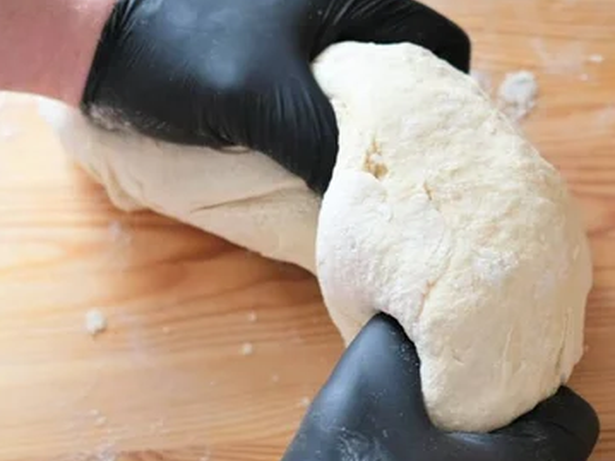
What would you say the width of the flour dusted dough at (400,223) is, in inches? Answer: Roughly 5.0 inches.
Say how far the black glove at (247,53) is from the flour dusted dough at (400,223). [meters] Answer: Roughly 0.114 meters.
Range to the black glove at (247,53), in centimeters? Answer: 74.8 centimeters.
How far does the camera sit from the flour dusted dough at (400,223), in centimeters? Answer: I'd say 70.6 centimeters.
